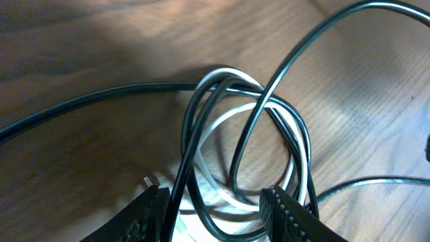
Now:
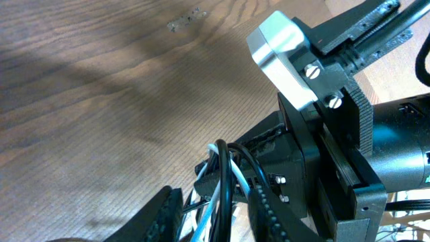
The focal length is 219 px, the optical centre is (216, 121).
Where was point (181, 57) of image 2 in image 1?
out of view
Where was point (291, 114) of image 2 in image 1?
moved
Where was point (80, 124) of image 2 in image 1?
[162, 47]
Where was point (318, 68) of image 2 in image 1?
moved
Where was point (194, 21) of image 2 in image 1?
out of view
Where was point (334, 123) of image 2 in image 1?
moved
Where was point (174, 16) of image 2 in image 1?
out of view
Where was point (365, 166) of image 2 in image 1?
on the gripper
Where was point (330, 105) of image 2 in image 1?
moved
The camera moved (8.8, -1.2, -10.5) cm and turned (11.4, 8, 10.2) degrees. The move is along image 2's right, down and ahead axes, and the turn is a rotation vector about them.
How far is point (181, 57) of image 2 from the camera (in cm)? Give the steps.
Match in image 1: out of view, so can't triangulate
Estimated depth ≈ 30.2 cm
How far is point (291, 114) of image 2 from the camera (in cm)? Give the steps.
Match in image 1: it moved, so can't triangulate
Estimated depth ≈ 14.2 cm
